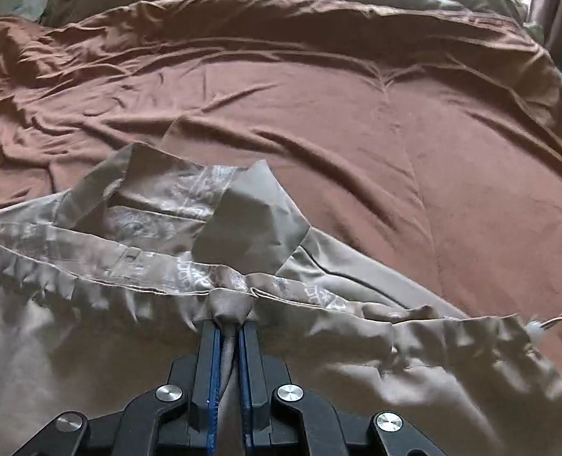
Of the spot at pixel (407, 14) and the spot at pixel (46, 220), the one nearer the lens is the spot at pixel (46, 220).
The image puts the spot at pixel (446, 387) at a depth of 5 inches.
The range from the camera to the spot at pixel (50, 9) is 27 inches.
Measured point to point, the spot at pixel (46, 220) and the spot at pixel (446, 387) are 12 inches apart.
The spot at pixel (20, 418) appears at a camera distance of 5 inches.
The segment joining the spot at pixel (20, 418) and the spot at pixel (372, 211) has a length of 11 inches.
